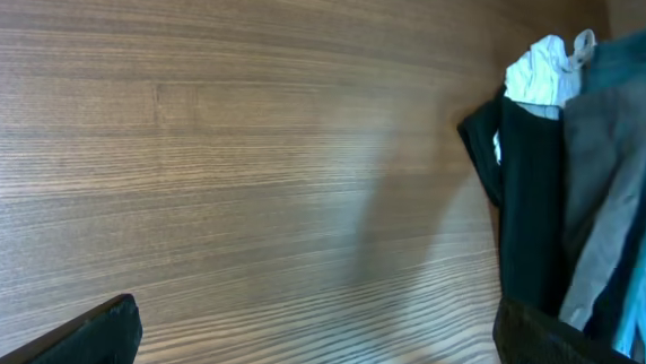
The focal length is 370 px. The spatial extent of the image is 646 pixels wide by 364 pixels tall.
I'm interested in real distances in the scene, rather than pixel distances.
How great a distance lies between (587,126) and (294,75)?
0.467m

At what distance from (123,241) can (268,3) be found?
0.941 ft

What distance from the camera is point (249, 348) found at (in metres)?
0.356

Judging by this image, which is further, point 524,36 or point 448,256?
point 524,36

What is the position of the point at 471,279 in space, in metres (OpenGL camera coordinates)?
(0.210, -0.138, -0.518)

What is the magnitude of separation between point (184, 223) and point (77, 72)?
6.20 inches

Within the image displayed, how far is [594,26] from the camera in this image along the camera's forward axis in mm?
775

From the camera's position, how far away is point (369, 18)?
0.474m

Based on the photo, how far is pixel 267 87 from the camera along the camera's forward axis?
15.50 inches

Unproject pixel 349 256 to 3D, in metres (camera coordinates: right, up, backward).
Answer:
(0.031, -0.085, -0.423)

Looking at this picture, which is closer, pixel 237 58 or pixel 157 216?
pixel 157 216

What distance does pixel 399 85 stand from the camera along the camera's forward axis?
487 millimetres

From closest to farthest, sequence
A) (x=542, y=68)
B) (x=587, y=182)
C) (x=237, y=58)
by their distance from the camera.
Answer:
(x=237, y=58), (x=587, y=182), (x=542, y=68)

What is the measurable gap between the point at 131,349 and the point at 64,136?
27.8cm

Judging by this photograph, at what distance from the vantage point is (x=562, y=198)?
0.585 m

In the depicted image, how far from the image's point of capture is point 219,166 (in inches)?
14.19

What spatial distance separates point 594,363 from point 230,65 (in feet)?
1.233

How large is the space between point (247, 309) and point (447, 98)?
392mm

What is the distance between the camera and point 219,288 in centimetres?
34.9

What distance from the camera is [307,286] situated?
1.292ft

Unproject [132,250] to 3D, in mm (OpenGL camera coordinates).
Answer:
(-165, -59, -315)

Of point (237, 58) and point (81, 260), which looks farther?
point (237, 58)

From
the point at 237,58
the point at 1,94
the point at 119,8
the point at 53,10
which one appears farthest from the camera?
the point at 237,58
